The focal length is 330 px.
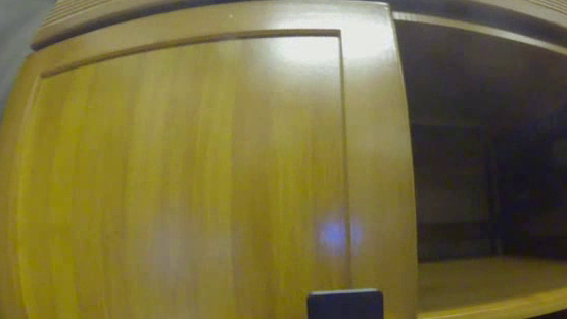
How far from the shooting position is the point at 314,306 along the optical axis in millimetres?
115

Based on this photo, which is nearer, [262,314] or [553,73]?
[262,314]

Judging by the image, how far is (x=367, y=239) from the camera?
15.4 centimetres

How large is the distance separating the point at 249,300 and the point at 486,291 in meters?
0.203

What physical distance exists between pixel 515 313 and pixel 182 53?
0.293 metres

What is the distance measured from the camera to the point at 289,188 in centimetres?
16.6

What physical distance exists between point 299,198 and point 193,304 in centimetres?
8.5

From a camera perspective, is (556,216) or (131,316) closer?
(131,316)

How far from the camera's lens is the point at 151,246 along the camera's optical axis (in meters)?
0.160

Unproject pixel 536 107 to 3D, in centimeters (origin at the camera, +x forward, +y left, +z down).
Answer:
(33.8, -32.8, -9.8)

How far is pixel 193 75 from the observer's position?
0.596 ft

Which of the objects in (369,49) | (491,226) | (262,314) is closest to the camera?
(262,314)

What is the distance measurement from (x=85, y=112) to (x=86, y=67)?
0.132ft

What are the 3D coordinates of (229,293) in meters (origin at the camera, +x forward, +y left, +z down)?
(0.153, 0.030, 0.076)

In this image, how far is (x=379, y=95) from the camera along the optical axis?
176 mm

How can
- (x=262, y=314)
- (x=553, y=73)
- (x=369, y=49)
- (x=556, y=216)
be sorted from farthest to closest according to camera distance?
(x=556, y=216) > (x=553, y=73) > (x=369, y=49) > (x=262, y=314)

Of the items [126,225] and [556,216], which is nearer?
[126,225]

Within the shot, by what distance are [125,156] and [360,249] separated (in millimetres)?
140

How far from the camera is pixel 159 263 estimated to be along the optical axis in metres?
0.158

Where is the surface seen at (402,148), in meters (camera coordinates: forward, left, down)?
(0.167, -0.063, -0.008)

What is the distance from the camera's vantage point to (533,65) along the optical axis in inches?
9.15

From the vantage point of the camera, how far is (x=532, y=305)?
160 millimetres

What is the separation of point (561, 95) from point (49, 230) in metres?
0.501
